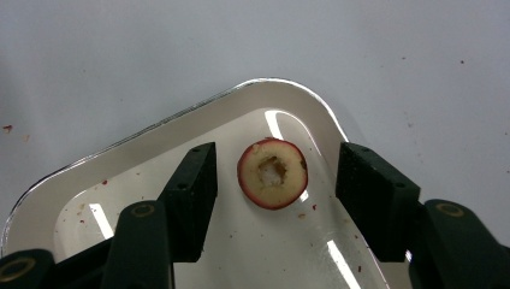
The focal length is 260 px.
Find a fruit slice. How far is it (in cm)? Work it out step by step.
Position in the image: (271, 164)
Endpoints: (248, 147), (297, 197)
Size in pixels = sqrt((297 - 248)**2 + (197 - 147)**2) = 70 px
Real size ~ 2.8 cm
Distance from the camera = focal length * real size / size in pixels = 260 * 2.8 / 70 = 10.4 cm
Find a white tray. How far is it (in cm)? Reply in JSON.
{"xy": [273, 249], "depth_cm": 11.7}
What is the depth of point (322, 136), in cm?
11.8
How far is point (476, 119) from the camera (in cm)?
12.4
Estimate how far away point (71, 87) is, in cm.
13.7
